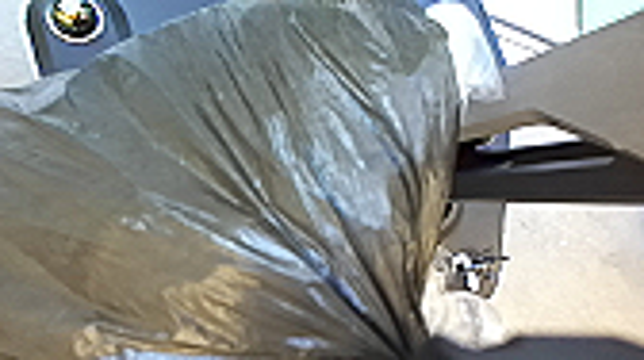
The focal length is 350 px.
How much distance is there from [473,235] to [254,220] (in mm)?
473

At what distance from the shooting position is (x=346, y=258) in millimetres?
118

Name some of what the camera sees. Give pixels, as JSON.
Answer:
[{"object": "grey-brown translucent trash bag", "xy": [289, 162]}]

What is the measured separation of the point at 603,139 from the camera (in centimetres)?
16.7

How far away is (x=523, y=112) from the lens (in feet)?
0.60

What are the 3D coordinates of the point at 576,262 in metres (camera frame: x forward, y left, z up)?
(0.968, -0.710, -0.229)

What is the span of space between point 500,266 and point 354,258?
1.576ft

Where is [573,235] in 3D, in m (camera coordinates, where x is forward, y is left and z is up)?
(0.971, -0.702, -0.155)

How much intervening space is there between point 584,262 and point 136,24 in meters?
1.19

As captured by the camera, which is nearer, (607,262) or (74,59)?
(74,59)

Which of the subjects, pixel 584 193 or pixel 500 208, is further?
pixel 500 208

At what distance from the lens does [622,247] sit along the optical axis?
1023 millimetres

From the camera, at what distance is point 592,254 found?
98.6 cm

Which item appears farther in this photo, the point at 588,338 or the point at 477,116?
the point at 477,116

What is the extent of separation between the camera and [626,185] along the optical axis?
155 mm

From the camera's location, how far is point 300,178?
12.6cm

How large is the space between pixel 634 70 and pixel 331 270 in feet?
0.56

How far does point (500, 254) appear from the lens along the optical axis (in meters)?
0.53
